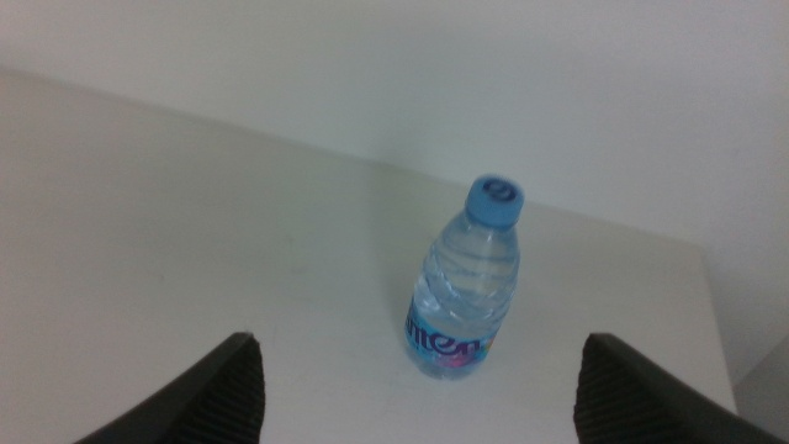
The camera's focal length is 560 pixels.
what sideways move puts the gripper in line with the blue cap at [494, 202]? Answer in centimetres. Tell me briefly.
Maybe 4.7 centimetres right.

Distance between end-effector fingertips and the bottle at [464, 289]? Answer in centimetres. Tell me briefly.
About 22.1 centimetres.

